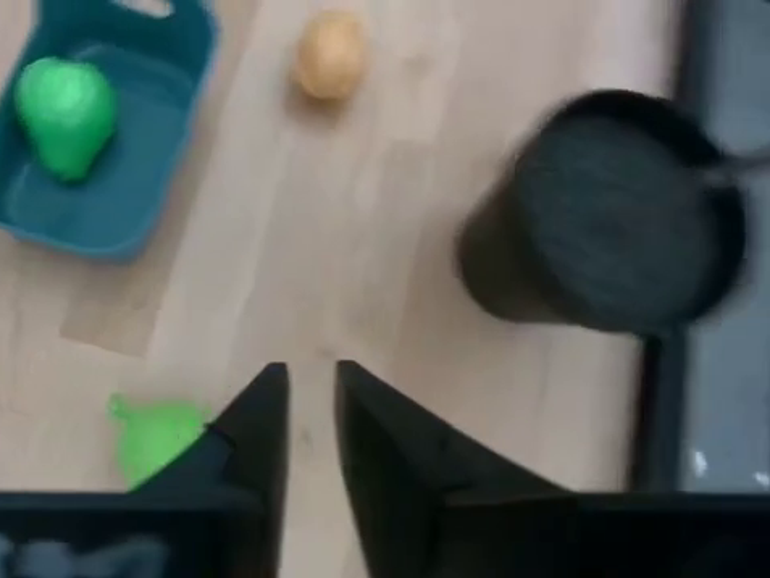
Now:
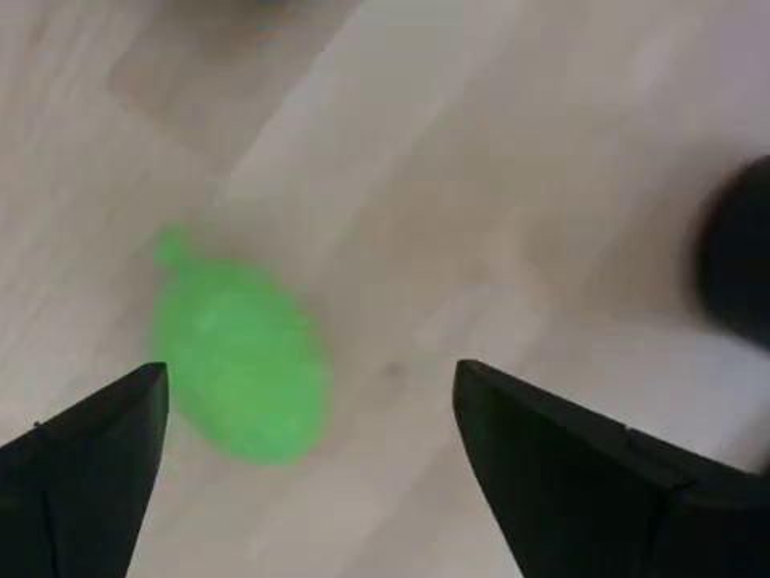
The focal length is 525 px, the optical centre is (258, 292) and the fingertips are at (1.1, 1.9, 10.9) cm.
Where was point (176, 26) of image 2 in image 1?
[89, 292]
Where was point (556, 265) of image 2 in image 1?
[374, 325]
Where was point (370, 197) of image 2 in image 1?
[234, 334]
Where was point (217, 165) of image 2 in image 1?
[136, 353]
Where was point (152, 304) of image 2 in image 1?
[115, 442]
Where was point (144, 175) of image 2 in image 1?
[96, 374]
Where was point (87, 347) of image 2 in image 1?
[79, 478]
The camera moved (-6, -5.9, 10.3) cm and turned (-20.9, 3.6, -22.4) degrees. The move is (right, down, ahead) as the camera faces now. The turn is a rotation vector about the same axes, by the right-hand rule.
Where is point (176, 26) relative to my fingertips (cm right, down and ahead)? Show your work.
In image 1: (89, 292)
Lens distortion: small
Corrected for the turn = (89, 292) rotated by (20.9, -3.6, 22.4) degrees = (89, 12)
Disparity in x = 89 − 176 = -87 px
Pixels from centre = 89 − 258 = -169 px
Depth = (focal length × move right − pixels from centre × move ahead) / disparity = (525 × (-6) − (-169) × 10.3) / (-87) = (-3150 − (-1740.7)) / (-87) = -1409.3 / (-87) = 16.2 cm
Right of the camera = (x − centre x) × depth / focal length = (176 − 258) × 16.2 / 525 = -2.5 cm
Down from the camera = (y − centre y) × depth / focal length = (26 − 292) × 16.2 / 525 = -8.2 cm
From the fingertips = (right, down, depth) − fingertips = (-2.5, -8.2, 16.2) − (1.1, 1.9, 10.9) = (-3.6, -10.1, 5.3) cm
Would closing now pinch that exact spot? no
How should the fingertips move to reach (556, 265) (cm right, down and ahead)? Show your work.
In image 1: (374, 325)
Lens distortion: small
Corrected for the turn = (374, 325) rotated by (20.9, -3.6, 22.4) degrees = (359, 172)
Disparity in x = 359 − 556 = -197 px
Pixels from centre = 359 − 258 = 101 px
Depth = (focal length × move right − pixels from centre × move ahead) / disparity = (525 × (-6) − 101 × 10.3) / (-197) = (-3150 − 1040.3) / (-197) = -4190.3 / (-197) = 21.3 cm
Right of the camera = (x − centre x) × depth / focal length = (556 − 258) × 21.3 / 525 = 12.1 cm
Down from the camera = (y − centre y) × depth / focal length = (265 − 292) × 21.3 / 525 = -1.1 cm
From the fingertips = (right, down, depth) − fingertips = (12.1, -1.1, 21.3) − (1.1, 1.9, 10.9) = (11.0, -3.0, 10.4) cm
Would closing now pinch that exact spot? no
